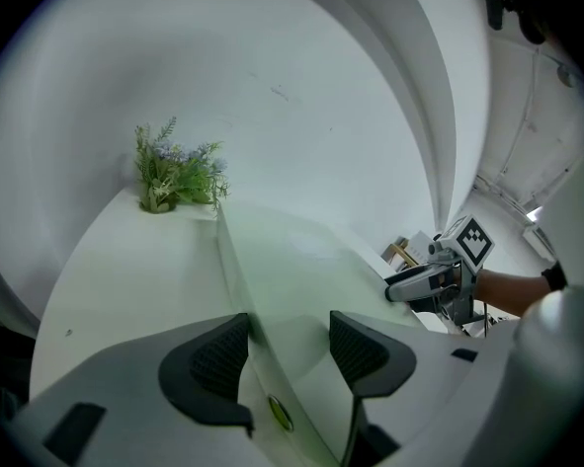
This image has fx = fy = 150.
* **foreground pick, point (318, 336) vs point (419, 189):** point (318, 336)
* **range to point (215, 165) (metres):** 0.273
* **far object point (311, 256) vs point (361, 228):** point (361, 228)
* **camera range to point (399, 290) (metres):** 0.176
